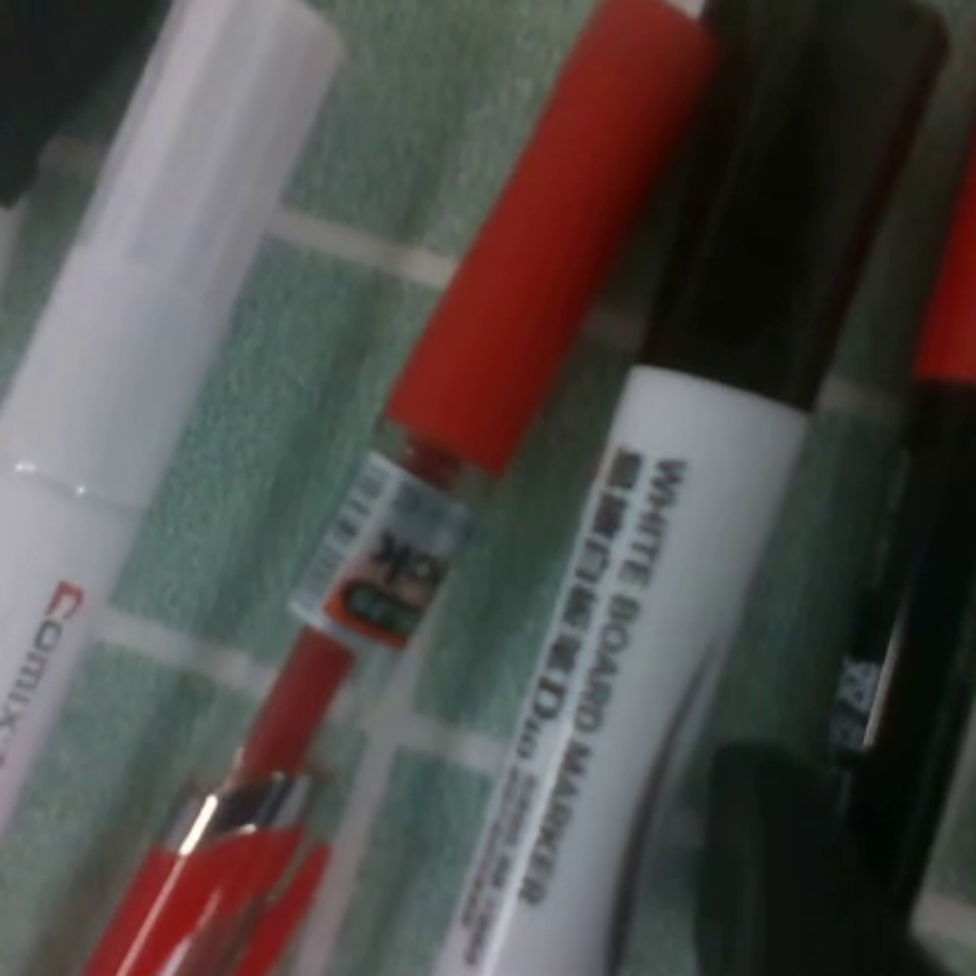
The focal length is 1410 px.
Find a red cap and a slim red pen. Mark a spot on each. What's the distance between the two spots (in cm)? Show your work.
Red cap: pixel (472, 386), depth ≈ 12.1 cm
Slim red pen: pixel (213, 909), depth ≈ 13.1 cm
Gap across the image ≈ 5.3 cm
Depth gap = 13.1 - 12.1 = 1.0 cm
Total distance = sqrt(gap across the image^2 + depth gap^2) = sqrt(5.3^2 + 1.0^2) = 5.4 cm
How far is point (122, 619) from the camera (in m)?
0.14
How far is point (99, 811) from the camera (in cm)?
14.4
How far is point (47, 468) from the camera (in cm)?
12.4
